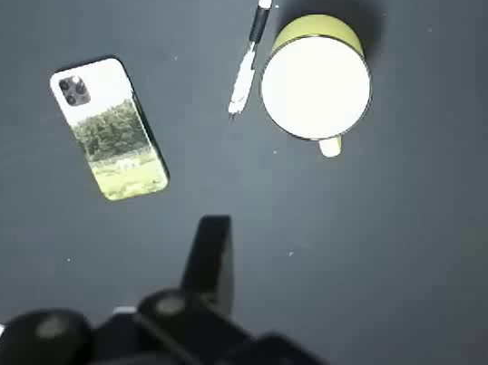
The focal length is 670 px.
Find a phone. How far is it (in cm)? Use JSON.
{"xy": [91, 86], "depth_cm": 65.8}
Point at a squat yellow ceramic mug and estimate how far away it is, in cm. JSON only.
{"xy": [317, 79], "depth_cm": 55.3}
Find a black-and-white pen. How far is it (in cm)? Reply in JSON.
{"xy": [244, 81], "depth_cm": 65.1}
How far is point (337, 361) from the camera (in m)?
0.83
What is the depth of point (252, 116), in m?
0.67
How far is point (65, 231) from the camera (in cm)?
75.2
